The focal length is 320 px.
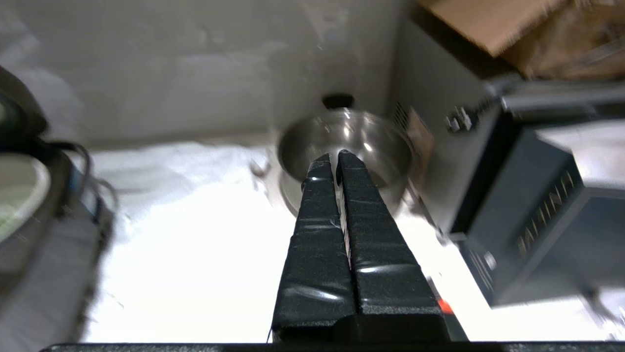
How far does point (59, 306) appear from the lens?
1.325 feet

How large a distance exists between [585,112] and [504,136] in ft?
0.316

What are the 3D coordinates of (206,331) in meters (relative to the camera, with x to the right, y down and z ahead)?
(-0.149, 0.219, 0.445)

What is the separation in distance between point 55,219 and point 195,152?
1.038ft

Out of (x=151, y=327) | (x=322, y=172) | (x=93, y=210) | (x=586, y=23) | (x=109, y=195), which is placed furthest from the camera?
(x=109, y=195)

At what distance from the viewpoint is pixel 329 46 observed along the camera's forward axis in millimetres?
667

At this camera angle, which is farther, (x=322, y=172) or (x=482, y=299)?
(x=482, y=299)

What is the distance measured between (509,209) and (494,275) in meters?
0.112

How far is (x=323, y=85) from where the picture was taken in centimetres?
72.4

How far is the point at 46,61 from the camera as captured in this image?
0.603 meters

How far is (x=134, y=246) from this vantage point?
545mm

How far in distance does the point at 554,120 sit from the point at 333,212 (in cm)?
42.1

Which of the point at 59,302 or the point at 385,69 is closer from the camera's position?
the point at 59,302

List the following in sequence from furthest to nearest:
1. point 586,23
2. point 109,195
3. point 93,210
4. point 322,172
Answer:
1. point 109,195
2. point 93,210
3. point 586,23
4. point 322,172

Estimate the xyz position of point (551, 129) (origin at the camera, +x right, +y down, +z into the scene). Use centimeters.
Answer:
(29.1, -5.7, 38.6)

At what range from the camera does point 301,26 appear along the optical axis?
0.634m

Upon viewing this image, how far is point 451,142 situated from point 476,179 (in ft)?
0.237

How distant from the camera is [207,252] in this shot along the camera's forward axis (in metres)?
0.540

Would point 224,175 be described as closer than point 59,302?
No

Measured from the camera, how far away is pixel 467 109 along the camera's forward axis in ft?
1.305

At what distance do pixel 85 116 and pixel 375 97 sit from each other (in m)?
0.645

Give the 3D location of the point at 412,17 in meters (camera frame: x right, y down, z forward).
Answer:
(0.187, -0.297, 0.600)

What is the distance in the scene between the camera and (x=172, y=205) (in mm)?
609
